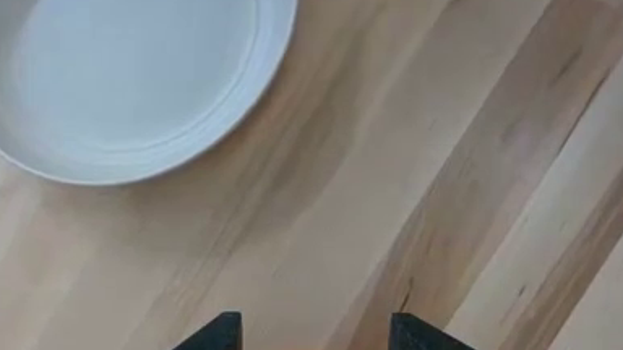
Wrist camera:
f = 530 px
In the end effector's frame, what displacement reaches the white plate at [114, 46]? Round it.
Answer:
Left: 10 centimeters; up: 6 centimeters; forward: 23 centimeters
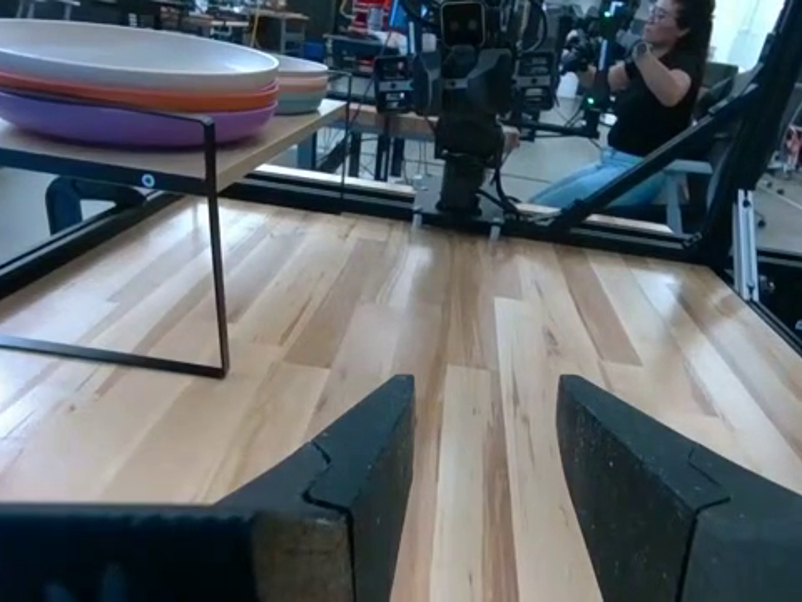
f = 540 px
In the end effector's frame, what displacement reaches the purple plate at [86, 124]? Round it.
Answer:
Left: 22 centimeters; up: 5 centimeters; forward: 23 centimeters
